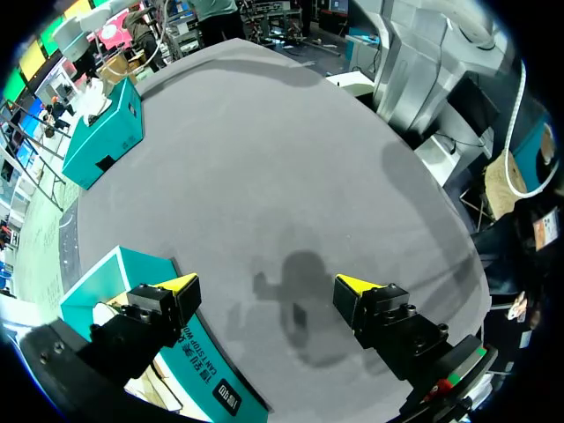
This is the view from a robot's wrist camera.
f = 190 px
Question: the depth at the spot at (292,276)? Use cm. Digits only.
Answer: 29.7

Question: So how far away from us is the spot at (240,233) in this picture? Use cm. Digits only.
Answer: 32.7

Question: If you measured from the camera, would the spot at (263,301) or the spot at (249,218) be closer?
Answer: spot at (263,301)

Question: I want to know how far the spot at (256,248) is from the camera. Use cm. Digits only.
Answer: 31.6

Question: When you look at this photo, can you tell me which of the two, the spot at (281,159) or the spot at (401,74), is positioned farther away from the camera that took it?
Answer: spot at (401,74)

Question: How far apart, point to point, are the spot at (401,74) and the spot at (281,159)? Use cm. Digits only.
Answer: 62.0

